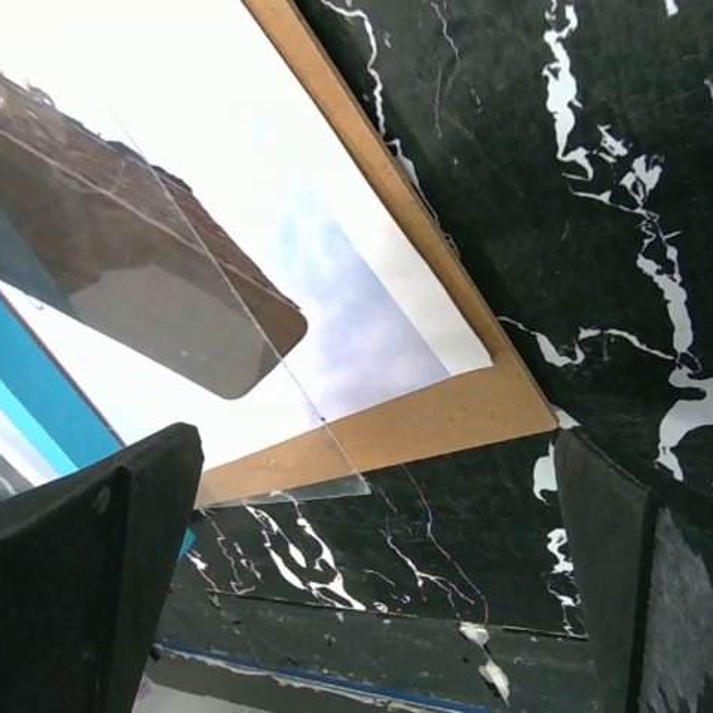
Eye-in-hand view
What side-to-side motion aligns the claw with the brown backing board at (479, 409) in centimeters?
Probably 2.8 cm to the right.
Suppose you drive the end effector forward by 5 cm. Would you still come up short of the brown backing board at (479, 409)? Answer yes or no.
no
